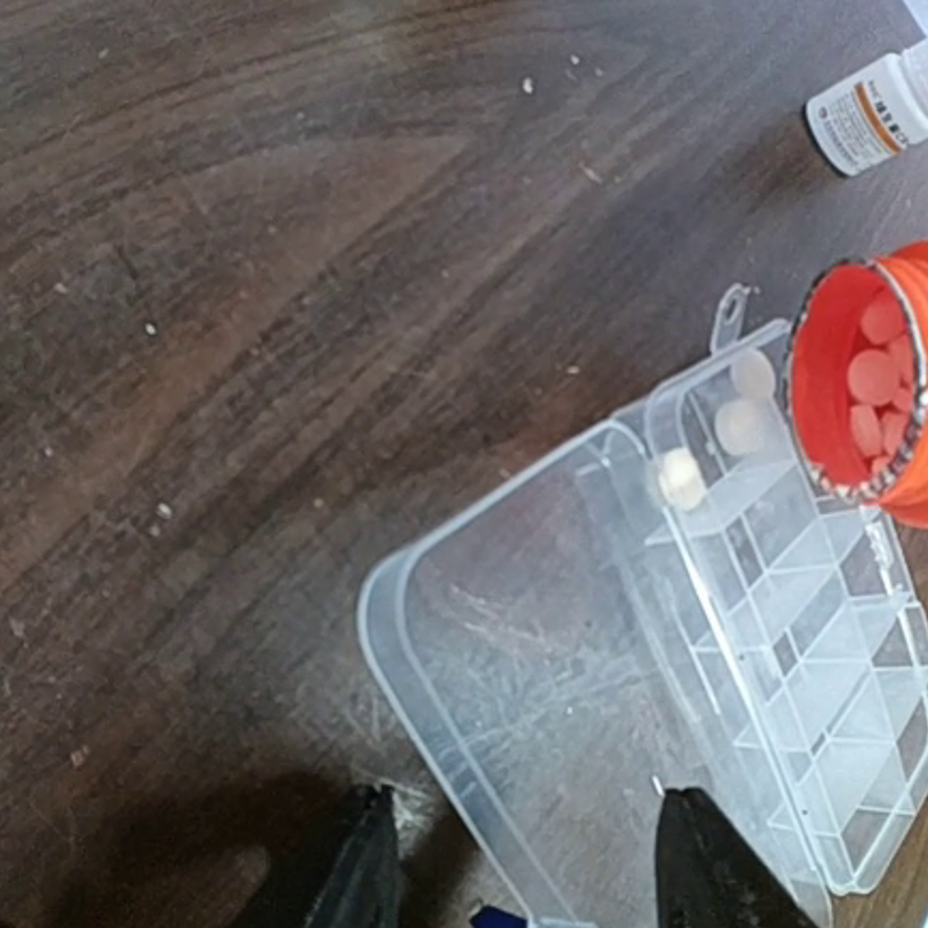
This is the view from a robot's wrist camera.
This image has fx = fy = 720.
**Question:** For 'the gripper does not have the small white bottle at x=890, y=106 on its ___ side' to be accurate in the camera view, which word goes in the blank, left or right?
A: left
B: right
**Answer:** A

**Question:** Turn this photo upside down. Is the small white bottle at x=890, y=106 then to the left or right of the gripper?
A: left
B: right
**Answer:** A

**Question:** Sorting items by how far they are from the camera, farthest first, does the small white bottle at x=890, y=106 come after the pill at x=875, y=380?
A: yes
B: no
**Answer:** B

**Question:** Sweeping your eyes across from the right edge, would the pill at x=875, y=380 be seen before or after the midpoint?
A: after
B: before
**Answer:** B

